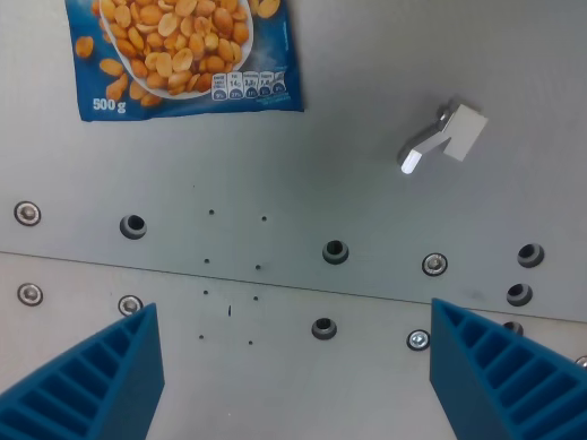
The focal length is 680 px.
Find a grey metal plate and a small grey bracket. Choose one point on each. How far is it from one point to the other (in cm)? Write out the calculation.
Grey metal plate: at (552, 65), depth ~ 34.5 cm
Small grey bracket: at (459, 126), depth ~ 35.1 cm
Difference in the image plane ~ 5.3 cm
Depth difference = 35.1 - 34.5 = 0.6 cm
Straight-line distance = sqrt(difference in the image plane**2 + depth difference**2) = sqrt(5.3**2 + 0.6**2) = 5.3 cm
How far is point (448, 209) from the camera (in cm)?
37.8
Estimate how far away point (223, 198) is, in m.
0.376
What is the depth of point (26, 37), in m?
0.339
